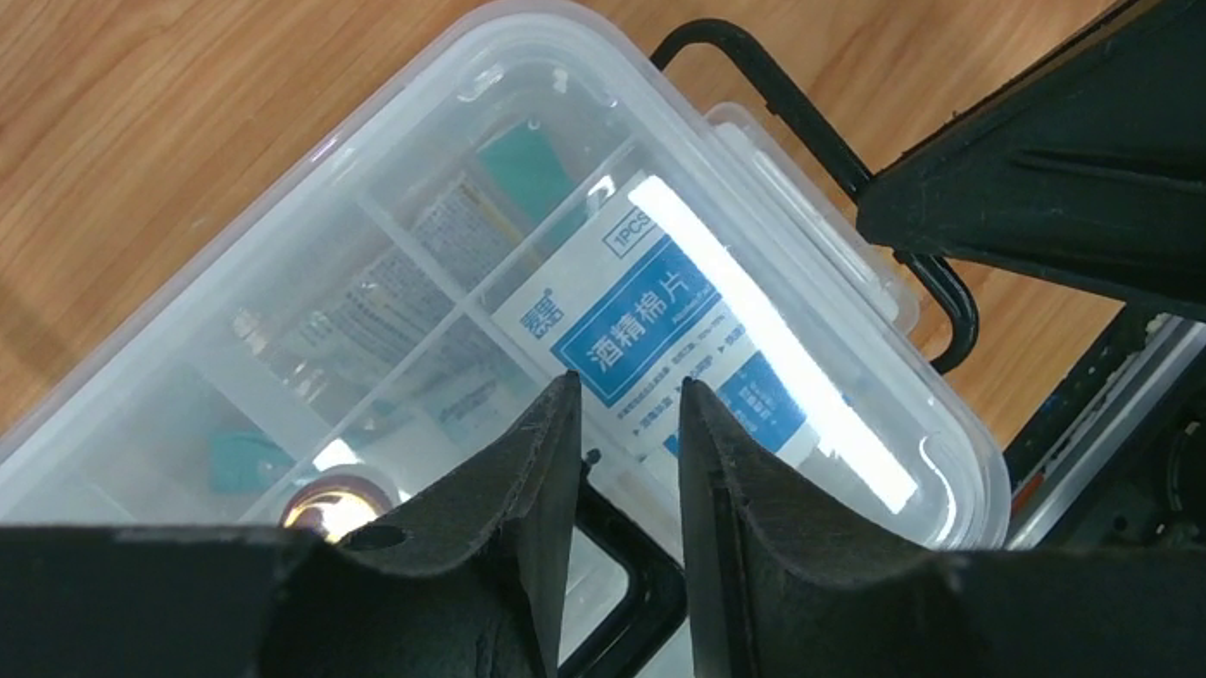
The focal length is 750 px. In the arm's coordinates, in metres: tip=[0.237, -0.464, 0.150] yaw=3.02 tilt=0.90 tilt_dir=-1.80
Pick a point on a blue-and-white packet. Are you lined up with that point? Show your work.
Blue-and-white packet: pixel (649, 318)
Going straight down, the gripper lands at: (614, 384)
Gap right in the picture ~ 0.007 m
Gap up in the picture ~ 0.015 m
Picture right, in the arm's axes = (cos(yaw), sin(yaw)) = (cos(3.02), sin(3.02)) = (-0.993, 0.121)
Picture up, in the arm's axes = (-sin(yaw), cos(yaw)) = (-0.121, -0.993)
Move = gap right * picture right + gap up * picture up = 0.007 * (-0.993, 0.121) + 0.015 * (-0.121, -0.993) = (-0.009, -0.014) m
Target = tip + move = (0.237, -0.464) + (-0.009, -0.014) = (0.228, -0.478) m
Distance to move = sqrt((-0.009)**2 + (-0.014)**2) = 0.017 m
Lined up (within 0.02 m)? 0.017 < 0.02, so yes
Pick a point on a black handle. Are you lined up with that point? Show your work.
Black handle: pixel (640, 583)
Going straight down, the gripper lands at: (614, 384)
Gap right in the picture ~ 0.004 m
Gap up in the picture ~ -0.042 m
Picture right, in the arm's axes = (cos(yaw), sin(yaw)) = (cos(3.02), sin(3.02)) = (-0.993, 0.121)
Picture up, in the arm's axes = (-sin(yaw), cos(yaw)) = (-0.121, -0.993)
Move = gap right * picture right + gap up * picture up = 0.004 * (-0.993, 0.121) + (-0.042) * (-0.121, -0.993) = (0.001, 0.042) m
Target = tip + move = (0.237, -0.464) + (0.001, 0.042) = (0.238, -0.422) m
Distance to move = sqrt(0.001**2 + 0.042**2) = 0.042 m
Lined up (within 0.02 m)? 0.042 >= 0.02, so no
